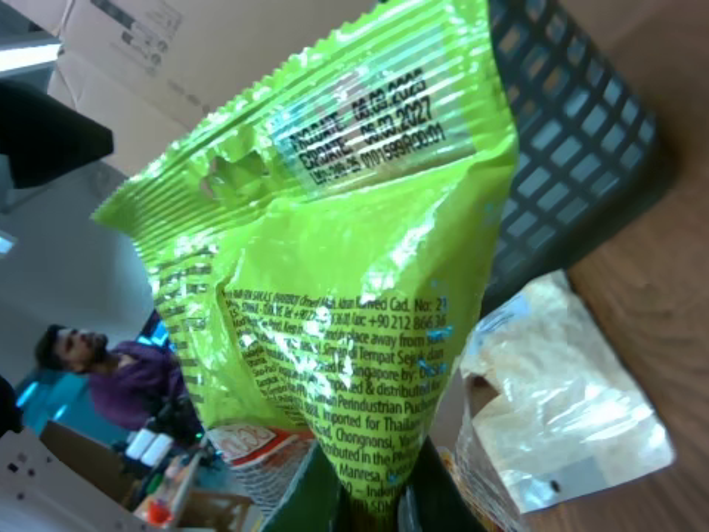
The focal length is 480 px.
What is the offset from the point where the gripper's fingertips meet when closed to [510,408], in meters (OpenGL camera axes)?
(0.115, -0.074, -0.265)

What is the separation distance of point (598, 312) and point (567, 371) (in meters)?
0.075

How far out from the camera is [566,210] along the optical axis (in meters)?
0.402

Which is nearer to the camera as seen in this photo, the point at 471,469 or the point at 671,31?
the point at 471,469

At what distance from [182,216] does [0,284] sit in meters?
4.153

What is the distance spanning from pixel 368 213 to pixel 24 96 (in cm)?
31.2

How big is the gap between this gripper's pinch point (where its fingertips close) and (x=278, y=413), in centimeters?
2.0

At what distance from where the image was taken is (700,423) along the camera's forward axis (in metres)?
0.256

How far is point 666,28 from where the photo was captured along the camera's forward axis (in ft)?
1.735

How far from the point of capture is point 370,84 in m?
0.068

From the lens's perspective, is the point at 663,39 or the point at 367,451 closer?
the point at 367,451

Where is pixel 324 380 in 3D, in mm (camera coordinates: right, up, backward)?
(-4, -15, -65)

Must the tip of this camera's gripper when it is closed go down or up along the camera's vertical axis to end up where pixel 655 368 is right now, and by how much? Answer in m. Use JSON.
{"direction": "down", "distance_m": 0.032}

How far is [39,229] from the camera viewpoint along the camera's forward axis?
3352 mm

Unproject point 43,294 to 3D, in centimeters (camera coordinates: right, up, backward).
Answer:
(-222.1, -20.6, -349.7)

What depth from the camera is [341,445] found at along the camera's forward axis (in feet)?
0.207

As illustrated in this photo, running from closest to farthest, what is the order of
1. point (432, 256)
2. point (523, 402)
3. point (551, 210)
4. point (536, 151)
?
point (432, 256), point (523, 402), point (536, 151), point (551, 210)

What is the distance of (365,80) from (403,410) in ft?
0.149

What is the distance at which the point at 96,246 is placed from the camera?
11.117 ft

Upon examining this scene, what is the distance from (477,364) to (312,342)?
0.388m

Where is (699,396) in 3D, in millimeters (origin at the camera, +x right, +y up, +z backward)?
(198, -75, -265)

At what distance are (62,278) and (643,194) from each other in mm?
3843

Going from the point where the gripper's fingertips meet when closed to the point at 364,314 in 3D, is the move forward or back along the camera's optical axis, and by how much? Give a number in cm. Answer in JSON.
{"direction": "back", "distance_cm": 3.1}

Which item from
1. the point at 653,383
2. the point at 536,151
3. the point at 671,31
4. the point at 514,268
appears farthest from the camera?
the point at 671,31

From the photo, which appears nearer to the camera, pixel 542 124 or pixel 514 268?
pixel 542 124

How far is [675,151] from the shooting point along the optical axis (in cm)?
40.0

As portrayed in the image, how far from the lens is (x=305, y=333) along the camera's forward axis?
7.0 cm
